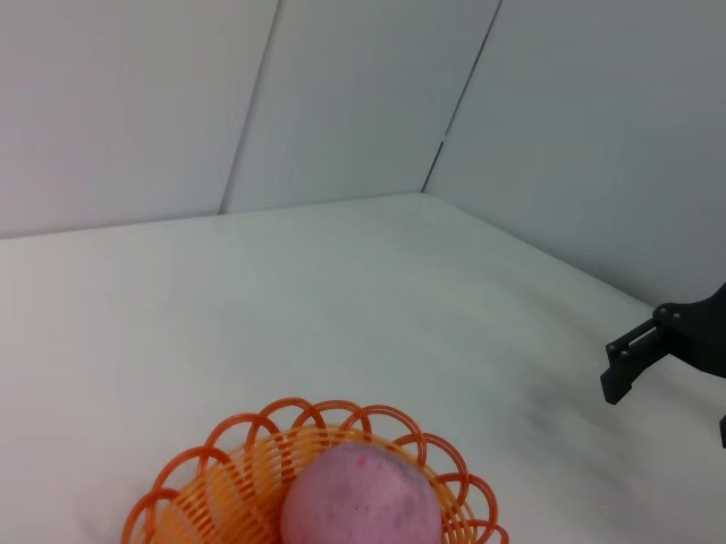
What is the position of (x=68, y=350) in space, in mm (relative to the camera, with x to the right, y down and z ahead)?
(-152, 40, 369)

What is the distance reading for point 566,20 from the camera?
2.596ft

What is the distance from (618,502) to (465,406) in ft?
0.345

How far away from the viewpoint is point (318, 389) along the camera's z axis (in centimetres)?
41.4

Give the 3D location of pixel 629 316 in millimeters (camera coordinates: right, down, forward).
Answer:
(289, 44, 736)

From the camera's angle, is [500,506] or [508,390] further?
[508,390]

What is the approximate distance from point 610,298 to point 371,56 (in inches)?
14.74

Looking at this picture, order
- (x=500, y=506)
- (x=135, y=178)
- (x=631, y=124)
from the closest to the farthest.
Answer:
(x=500, y=506) → (x=135, y=178) → (x=631, y=124)

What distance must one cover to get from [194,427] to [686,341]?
27.8 centimetres

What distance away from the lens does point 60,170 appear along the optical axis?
45.7 centimetres

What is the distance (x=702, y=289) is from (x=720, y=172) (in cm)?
13.0

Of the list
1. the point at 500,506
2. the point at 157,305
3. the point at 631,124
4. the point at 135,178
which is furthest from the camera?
the point at 631,124

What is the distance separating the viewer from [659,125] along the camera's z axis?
0.759 meters

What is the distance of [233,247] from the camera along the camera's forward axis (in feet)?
1.823

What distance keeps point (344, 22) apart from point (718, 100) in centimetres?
40.7

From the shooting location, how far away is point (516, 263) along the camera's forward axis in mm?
771

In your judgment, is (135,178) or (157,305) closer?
(157,305)

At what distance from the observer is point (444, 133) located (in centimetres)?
88.1

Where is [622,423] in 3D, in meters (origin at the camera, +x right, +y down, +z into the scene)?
(0.195, 0.109, 0.509)

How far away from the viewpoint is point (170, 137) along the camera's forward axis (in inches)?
20.34

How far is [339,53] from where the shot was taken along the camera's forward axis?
2.038ft

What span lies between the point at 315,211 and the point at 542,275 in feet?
0.861

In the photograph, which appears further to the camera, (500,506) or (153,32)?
(153,32)
